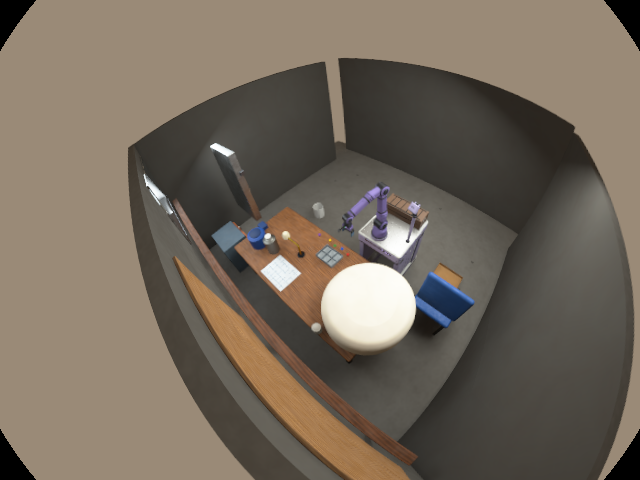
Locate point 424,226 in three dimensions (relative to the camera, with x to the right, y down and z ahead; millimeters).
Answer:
(1233, -159, 2446)

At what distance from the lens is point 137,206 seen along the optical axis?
0.970 m

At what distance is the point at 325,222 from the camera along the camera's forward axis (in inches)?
156.46

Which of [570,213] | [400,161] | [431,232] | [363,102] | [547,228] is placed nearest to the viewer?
[570,213]

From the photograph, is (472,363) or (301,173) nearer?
(472,363)

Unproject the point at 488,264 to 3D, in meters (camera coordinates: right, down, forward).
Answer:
(2.788, 0.405, 2.964)

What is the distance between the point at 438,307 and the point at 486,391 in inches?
39.36

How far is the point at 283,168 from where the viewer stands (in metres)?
4.265

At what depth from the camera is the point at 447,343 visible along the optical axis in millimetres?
2389

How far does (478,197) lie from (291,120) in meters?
3.886

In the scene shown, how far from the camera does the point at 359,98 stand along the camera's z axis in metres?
4.133

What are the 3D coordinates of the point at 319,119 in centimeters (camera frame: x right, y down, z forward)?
(-1.0, -250.1, 419.3)

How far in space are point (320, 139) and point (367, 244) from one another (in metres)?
3.041

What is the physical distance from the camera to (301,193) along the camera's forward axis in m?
4.574

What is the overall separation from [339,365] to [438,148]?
13.244ft

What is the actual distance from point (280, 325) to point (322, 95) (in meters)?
4.246

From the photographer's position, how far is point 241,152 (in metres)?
3.410

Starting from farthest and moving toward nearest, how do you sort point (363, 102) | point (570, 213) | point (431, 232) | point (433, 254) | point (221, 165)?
point (363, 102), point (431, 232), point (433, 254), point (221, 165), point (570, 213)

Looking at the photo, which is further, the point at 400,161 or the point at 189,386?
the point at 400,161

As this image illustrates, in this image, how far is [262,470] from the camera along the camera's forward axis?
281mm

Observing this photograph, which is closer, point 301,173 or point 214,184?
point 214,184

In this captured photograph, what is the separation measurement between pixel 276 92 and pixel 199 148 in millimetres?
1598

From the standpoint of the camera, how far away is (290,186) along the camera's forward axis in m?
4.669
